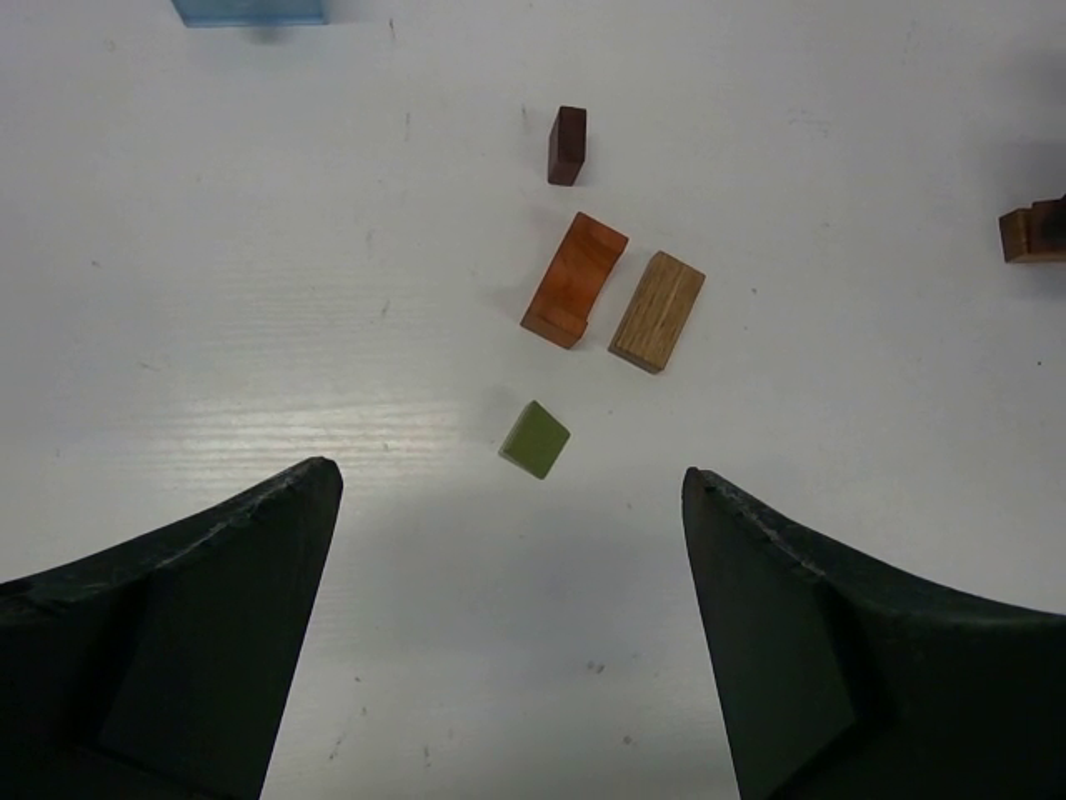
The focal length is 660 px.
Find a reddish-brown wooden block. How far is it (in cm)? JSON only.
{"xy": [590, 250], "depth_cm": 33.5}
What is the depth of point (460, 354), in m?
0.340
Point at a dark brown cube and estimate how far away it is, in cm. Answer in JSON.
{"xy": [572, 124], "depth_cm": 33.3}
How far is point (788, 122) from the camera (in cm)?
38.7
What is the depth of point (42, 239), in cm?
31.5
